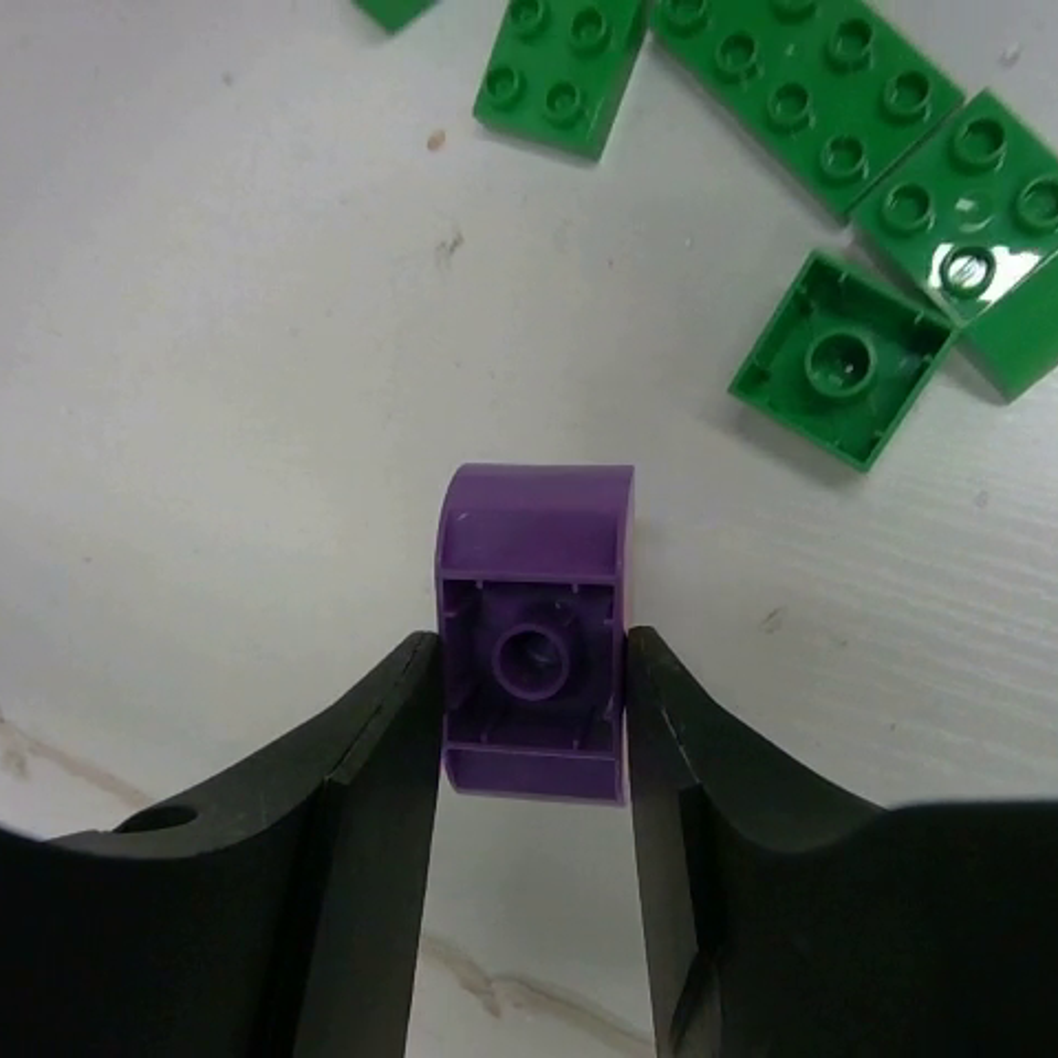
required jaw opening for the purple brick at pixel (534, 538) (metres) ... 0.030
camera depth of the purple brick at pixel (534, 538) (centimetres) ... 14.1
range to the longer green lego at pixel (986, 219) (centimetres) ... 15.6
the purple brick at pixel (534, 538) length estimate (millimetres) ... 56
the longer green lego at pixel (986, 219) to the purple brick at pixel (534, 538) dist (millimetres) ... 100
